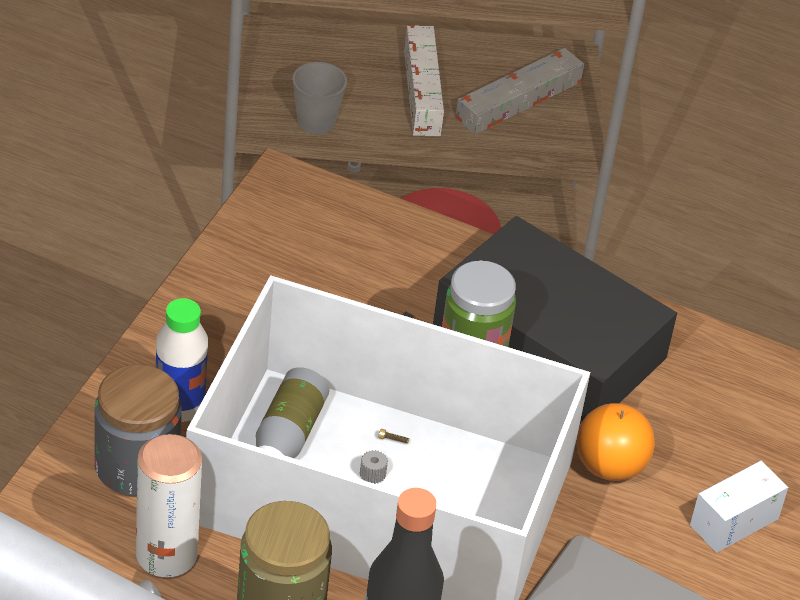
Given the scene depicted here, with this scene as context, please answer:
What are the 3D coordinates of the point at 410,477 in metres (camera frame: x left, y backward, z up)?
(-0.009, -2.250, -0.159)

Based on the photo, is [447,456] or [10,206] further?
[10,206]

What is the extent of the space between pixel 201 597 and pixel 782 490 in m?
0.522

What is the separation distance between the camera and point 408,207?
250.1 centimetres

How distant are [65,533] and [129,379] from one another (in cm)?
14.5

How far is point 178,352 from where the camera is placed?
221.4cm

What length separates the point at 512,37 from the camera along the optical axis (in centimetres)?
363.8

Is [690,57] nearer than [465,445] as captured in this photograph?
No

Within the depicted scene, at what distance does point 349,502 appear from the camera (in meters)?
2.107

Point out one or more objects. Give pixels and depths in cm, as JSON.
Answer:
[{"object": "jar", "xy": [131, 421], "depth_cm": 214.1}, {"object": "bottle", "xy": [292, 412], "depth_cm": 223.5}]

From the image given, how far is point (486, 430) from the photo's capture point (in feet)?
7.500

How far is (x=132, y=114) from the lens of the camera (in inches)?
152.24

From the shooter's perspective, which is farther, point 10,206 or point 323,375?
point 10,206

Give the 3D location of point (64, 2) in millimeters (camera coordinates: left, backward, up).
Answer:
(541, -4041, 479)

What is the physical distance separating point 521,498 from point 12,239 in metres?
1.584

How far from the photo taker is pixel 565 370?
2201 millimetres

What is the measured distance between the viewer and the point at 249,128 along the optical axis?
3.450 meters

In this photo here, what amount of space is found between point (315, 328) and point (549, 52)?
1.437 meters
